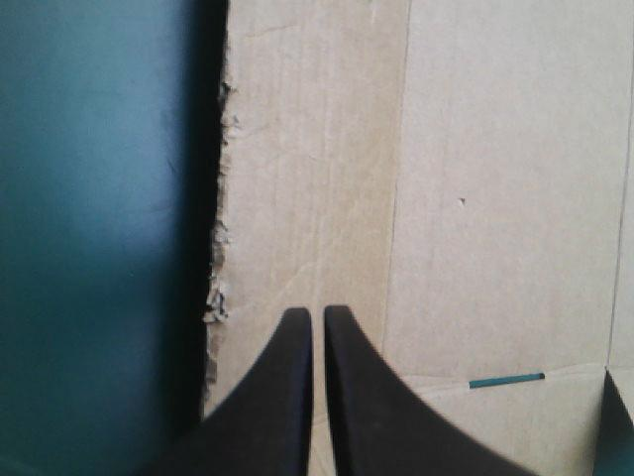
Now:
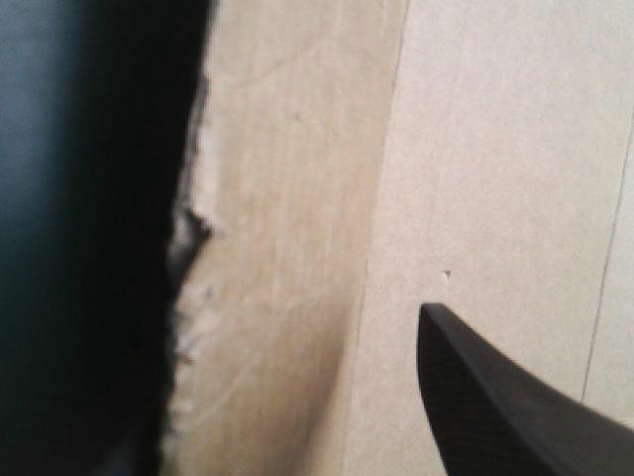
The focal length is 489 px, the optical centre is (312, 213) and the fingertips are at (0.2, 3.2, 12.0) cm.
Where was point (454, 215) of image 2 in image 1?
[463, 156]
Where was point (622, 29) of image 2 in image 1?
[607, 18]
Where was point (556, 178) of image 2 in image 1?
[556, 136]
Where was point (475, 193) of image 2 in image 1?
[480, 142]
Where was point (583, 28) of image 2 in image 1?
[566, 19]
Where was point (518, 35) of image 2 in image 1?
[504, 26]
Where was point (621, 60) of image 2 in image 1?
[608, 44]
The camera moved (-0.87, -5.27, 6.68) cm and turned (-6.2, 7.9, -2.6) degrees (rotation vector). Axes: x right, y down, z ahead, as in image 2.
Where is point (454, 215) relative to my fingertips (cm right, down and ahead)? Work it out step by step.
In image 1: (463, 156)
Lens distortion: small
With the camera's turn undone = (463, 156) rotated by (6.2, -7.9, 2.6) degrees = (397, 110)
Parallax in y = 110 − 215 = -105 px
Pixels from centre = 110 − 213 = -103 px
Depth = (focal length × move down − pixels from centre × move ahead) ÷ parallax = (489 × (-5.27) − (-103) × 6.68) ÷ (-105) = (-2577.03 − (-688.04)) ÷ (-105) = -1888.99 ÷ (-105) = 18.0 cm
Right of the camera = (x − centre x) × depth ÷ focal length = (454 − 312) × 18.0 ÷ 489 = 5.2 cm
Down from the camera = (y − centre y) × depth ÷ focal length = (215 − 213) × 18.0 ÷ 489 = 0.1 cm
Offset = (right, down, depth) − fingertips = (5.2, 0.1, 18.0) − (0.2, 3.2, 12.0) = (5.0, -3.1, 6.0) cm
Would closing now pinch that exact spot? no
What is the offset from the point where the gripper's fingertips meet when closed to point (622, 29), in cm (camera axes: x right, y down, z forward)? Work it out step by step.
In image 1: (607, 18)
Lens distortion: small
With the camera's turn undone = (607, 18) rotated by (6.2, -7.9, 2.6) degrees = (542, -17)
Parallax in x = 542 − 622 = -80 px
Pixels from centre = 542 − 312 = 230 px
Depth = (focal length × move right − pixels from centre × move ahead) ÷ parallax = (489 × (-0.87) − 230 × 6.68) ÷ (-80) = (-425.43 − 1536.4) ÷ (-80) = -1961.83 ÷ (-80) = 24.5 cm
Right of the camera ≈ 15.3 cm
Down from the camera ≈ -9.2 cm
Offset = (right, down, depth) − fingertips = (15.3, -9.2, 24.5) − (0.2, 3.2, 12.0) = (15.1, -12.4, 12.5) cm
Would closing now pinch that exact spot? no
